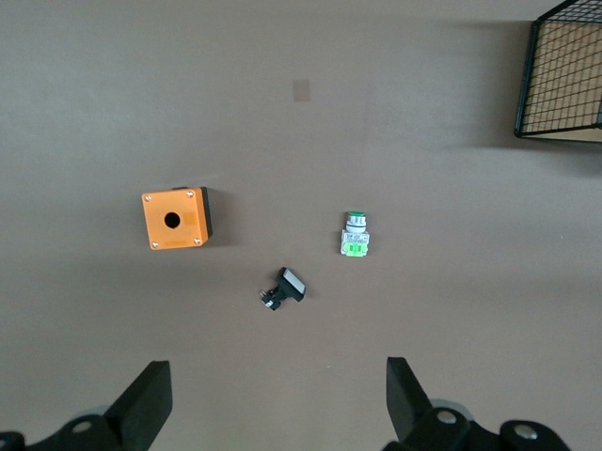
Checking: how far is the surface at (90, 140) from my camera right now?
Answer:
About 52.4 cm
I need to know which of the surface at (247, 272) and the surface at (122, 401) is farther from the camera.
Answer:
The surface at (247, 272)
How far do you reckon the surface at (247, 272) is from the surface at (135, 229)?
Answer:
About 18.1 cm
